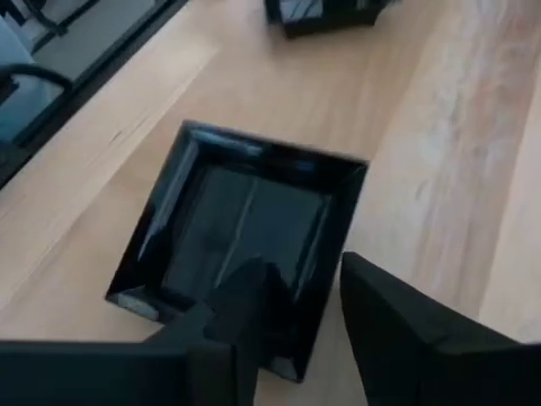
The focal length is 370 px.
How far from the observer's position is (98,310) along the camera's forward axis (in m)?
0.116

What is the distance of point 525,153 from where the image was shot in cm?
13.0

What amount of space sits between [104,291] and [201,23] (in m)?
0.151

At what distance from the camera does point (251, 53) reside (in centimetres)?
17.8

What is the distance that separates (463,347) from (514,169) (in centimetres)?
9.6

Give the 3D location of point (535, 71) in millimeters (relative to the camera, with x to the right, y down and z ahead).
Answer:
(109, -54, 151)

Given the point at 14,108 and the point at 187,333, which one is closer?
the point at 187,333

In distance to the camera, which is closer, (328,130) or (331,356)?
(331,356)

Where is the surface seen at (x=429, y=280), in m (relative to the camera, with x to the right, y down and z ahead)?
(0.048, 0.023, 0.110)

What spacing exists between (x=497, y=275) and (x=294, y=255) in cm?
6.1

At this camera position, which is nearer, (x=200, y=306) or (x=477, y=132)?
(x=200, y=306)

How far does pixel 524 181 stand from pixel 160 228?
0.122 m

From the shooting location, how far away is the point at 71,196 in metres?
0.143

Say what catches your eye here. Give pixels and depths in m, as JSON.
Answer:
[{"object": "small square black plate", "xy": [239, 244], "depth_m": 0.110}]

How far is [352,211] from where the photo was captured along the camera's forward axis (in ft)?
0.342

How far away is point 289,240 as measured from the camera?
10.9 cm

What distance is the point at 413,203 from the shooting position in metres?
0.124

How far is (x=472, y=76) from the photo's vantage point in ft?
0.503
